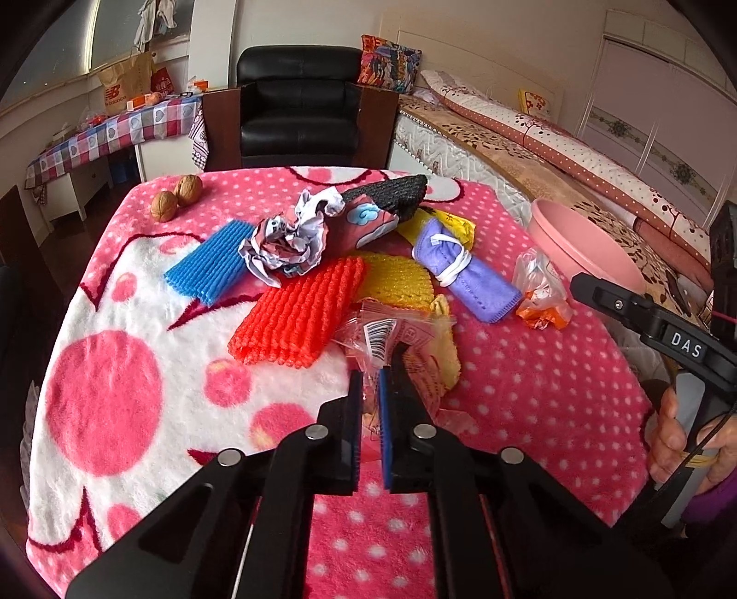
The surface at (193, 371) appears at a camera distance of 14.4 cm.
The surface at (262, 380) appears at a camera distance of 15.0 cm.
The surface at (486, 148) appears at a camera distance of 70.3 cm.
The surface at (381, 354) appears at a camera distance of 13.4 cm.
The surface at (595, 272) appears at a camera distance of 24.9 cm.
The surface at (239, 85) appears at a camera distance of 102.1 cm.
